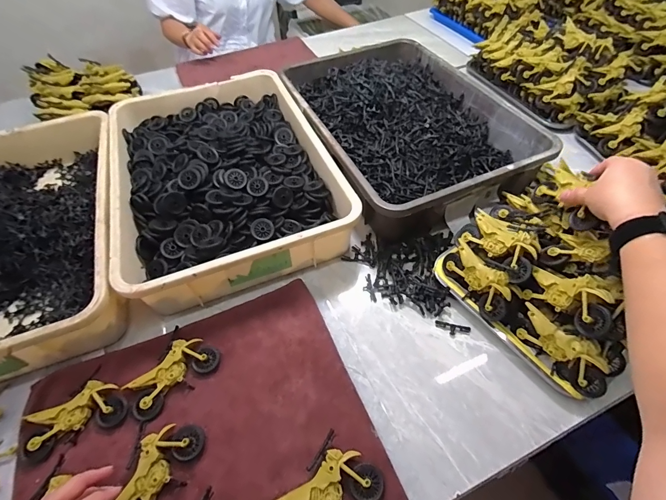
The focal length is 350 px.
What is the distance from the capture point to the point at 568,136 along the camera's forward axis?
748 millimetres

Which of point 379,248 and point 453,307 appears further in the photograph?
point 379,248

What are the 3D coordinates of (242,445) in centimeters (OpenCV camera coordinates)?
(-10.9, 23.4, 41.3)

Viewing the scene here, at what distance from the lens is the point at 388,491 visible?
378 millimetres

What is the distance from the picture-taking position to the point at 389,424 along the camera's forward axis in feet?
1.403

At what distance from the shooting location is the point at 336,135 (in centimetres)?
70.9

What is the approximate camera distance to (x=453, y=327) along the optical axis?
49.3 centimetres

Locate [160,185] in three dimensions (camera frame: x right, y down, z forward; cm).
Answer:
(-30.2, -11.3, 60.3)

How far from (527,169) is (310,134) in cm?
38.6

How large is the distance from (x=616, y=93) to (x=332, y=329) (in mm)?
806

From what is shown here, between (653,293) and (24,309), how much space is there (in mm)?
788

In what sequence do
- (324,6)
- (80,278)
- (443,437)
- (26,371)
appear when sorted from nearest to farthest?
(443,437) < (26,371) < (80,278) < (324,6)

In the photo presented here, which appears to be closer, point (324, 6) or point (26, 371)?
point (26, 371)

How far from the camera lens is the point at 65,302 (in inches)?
21.09

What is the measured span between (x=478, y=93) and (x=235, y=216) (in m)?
0.560

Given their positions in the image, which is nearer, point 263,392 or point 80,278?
point 263,392

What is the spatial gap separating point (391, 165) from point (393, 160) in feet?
0.051

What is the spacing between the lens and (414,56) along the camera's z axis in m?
0.854

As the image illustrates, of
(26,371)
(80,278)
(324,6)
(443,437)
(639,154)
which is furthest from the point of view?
(324,6)

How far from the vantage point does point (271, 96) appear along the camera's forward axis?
80.5 cm

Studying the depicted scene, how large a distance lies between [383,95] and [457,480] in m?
0.666

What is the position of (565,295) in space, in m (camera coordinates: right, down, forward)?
(0.283, 0.055, 0.420)

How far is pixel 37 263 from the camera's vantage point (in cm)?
54.9
